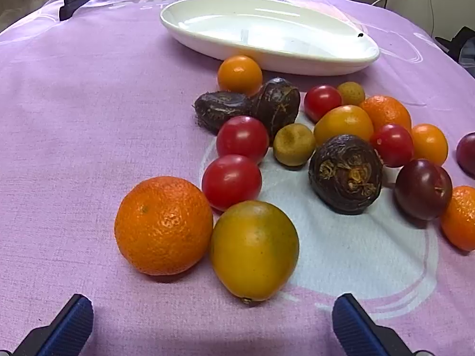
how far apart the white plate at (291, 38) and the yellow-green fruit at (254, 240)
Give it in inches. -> 12.2 in
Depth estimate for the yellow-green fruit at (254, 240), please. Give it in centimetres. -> 11.1 cm
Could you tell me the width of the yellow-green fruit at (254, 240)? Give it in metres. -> 0.037 m
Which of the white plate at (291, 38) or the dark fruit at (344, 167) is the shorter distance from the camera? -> The dark fruit
